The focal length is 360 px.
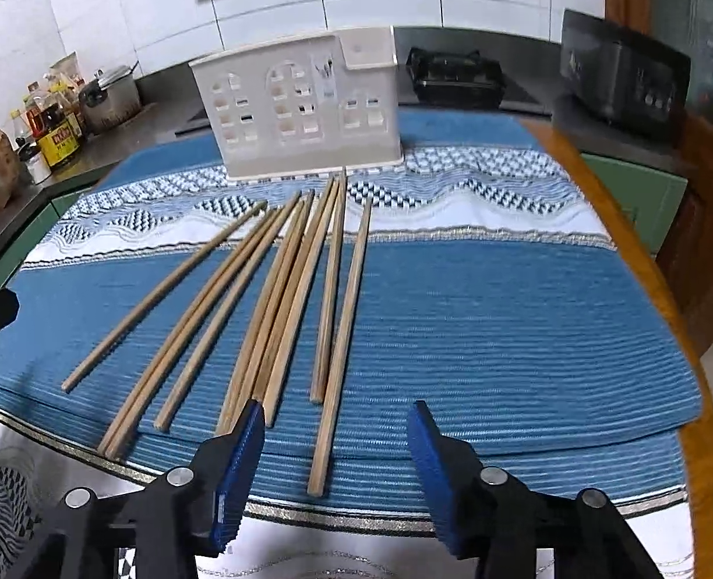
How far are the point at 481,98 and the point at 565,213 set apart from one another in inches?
18.19

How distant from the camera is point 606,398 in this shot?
0.16 metres

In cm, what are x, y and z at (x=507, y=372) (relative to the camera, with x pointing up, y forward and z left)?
(-4.4, 18.1, -8.3)

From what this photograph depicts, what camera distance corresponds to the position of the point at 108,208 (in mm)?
385

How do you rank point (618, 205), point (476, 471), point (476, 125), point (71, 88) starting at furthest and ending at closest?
point (71, 88) → point (476, 125) → point (618, 205) → point (476, 471)

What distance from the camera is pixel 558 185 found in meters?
0.30

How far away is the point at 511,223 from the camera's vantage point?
0.27 m

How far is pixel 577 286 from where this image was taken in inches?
8.51

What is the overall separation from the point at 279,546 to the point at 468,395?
0.394 feet

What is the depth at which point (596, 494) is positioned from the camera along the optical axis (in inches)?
2.43

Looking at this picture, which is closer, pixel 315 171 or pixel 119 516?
pixel 119 516

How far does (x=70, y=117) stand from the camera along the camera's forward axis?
748mm

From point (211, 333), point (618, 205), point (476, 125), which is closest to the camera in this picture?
point (211, 333)

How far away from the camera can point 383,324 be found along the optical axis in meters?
0.21

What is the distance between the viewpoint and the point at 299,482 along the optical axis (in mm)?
152

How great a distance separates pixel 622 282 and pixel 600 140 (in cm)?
46.1

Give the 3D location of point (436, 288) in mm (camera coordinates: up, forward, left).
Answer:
(1, 227, -51)

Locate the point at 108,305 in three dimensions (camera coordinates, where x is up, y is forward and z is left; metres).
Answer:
(-0.009, 0.250, 0.208)

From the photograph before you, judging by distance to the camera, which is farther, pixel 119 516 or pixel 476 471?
pixel 476 471

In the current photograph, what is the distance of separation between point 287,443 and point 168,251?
0.22 metres

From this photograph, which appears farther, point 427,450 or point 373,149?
point 373,149

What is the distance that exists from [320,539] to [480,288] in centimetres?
17.4

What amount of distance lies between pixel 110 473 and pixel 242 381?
10.5 centimetres
